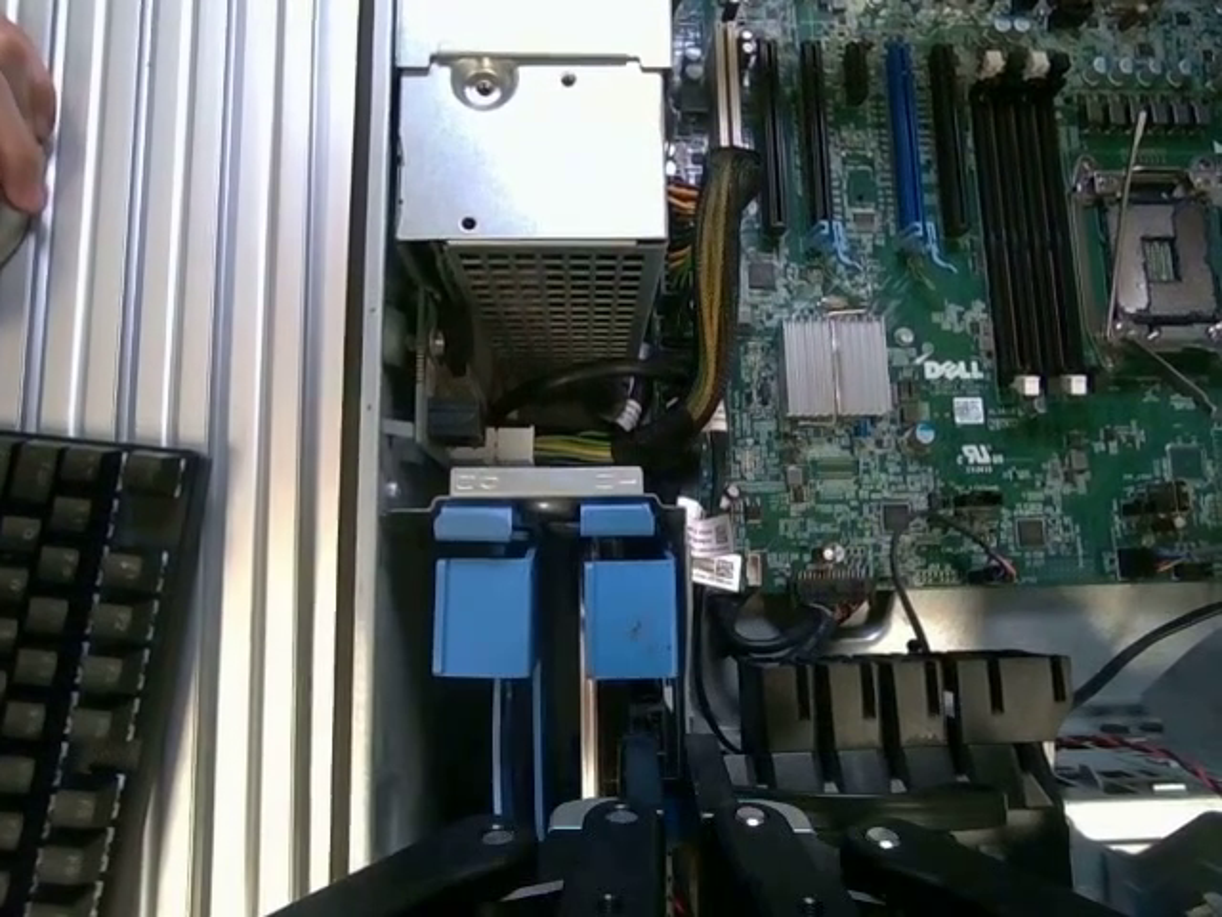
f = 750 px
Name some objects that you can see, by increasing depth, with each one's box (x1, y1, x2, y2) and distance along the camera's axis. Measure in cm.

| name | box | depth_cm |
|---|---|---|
| silver heat sink | [397, 0, 672, 378] | 17.3 |
| black keyboard | [0, 432, 204, 917] | 28.6 |
| silver heat sink | [781, 317, 894, 420] | 30.8 |
| green motherboard | [727, 0, 1222, 590] | 32.9 |

